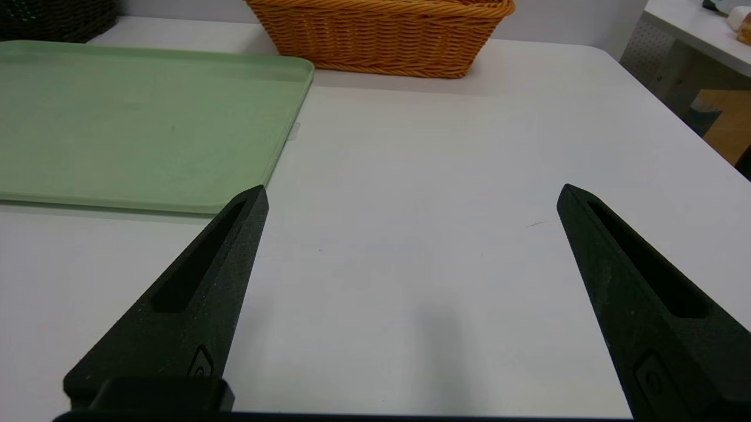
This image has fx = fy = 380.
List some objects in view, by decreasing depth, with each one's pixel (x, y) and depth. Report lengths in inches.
1. brown wicker basket: [443, 38]; 16.1 in
2. green tray: [171, 130]; 13.4 in

